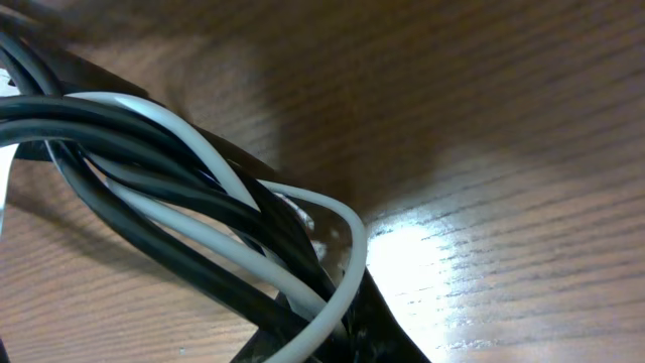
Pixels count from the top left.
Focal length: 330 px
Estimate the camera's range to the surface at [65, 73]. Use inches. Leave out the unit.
3.9
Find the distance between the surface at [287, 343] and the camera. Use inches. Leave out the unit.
2.3
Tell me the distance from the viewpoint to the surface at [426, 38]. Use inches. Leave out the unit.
3.1
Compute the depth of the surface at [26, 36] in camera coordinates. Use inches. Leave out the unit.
3.8
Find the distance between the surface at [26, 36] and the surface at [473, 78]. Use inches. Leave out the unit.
5.0
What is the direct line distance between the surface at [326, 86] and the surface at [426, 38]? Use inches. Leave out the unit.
1.1
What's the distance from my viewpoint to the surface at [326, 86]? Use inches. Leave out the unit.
3.4
